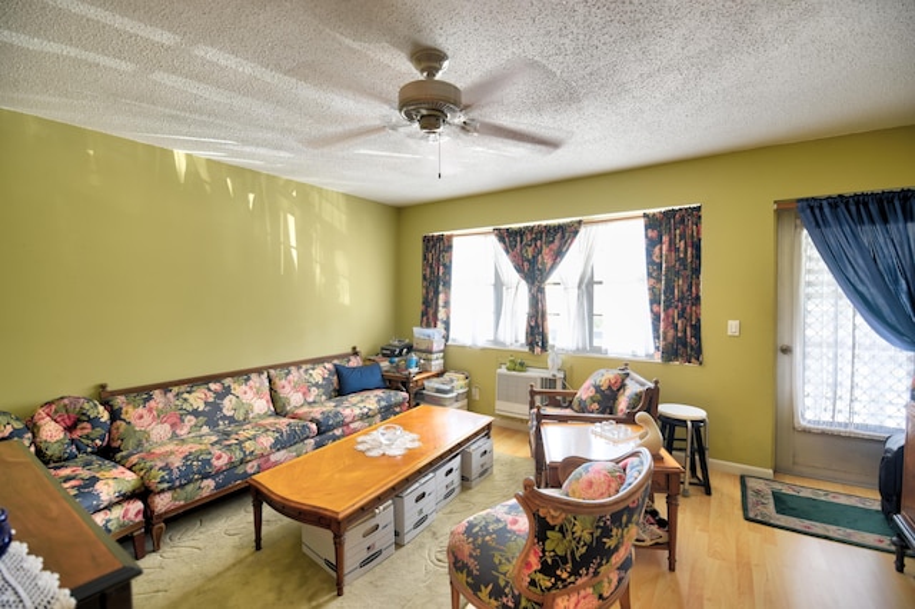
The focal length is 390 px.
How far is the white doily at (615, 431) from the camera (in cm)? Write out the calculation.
Edges: (591, 428), (639, 439)
Physical size ≈ 32.0 cm
Apparent size = √((639 − 591)² + (439 − 428)²) = 49 px
Depth = focal length × physical size ÷ apparent size = 390 × 32.0 ÷ 49 = 254.7 cm
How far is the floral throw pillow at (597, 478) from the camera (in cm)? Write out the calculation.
Edges: (564, 481), (624, 480)
Physical size ≈ 23.3 cm
Apparent size = √((624 − 564)² + (481 − 480)²) = 60 px
Depth = focal length × physical size ÷ apparent size = 390 × 23.3 ÷ 60 = 151.4 cm
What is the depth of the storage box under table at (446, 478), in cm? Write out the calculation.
Edges: (459, 454), (437, 510)
Physical size ≈ 42.5 cm
Apparent size = √((459 − 437)² + (510 − 454)²) = 60 px
Depth = focal length × physical size ÷ apparent size = 390 × 42.5 ÷ 60 = 276.2 cm
